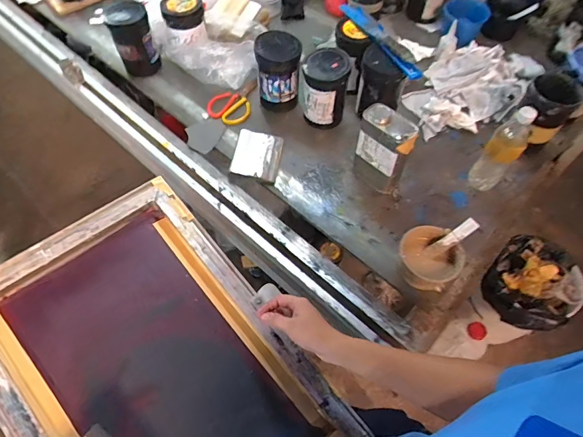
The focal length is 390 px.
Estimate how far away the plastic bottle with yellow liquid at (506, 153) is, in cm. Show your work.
Edges: (535, 109), (472, 187)
Actual size ≈ 20.6 cm
Size in pixels = √((535 − 472)² + (187 − 109)²) = 100 px
Distance = focal length × actual size ÷ size in pixels = 390 × 20.6 ÷ 100 = 80.3 cm
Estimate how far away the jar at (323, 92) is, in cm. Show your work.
Edges: (325, 47), (325, 128)
Actual size ≈ 19.5 cm
Size in pixels = 128 − 47 = 81 px
Distance = focal length × actual size ÷ size in pixels = 390 × 19.5 ÷ 81 = 93.9 cm
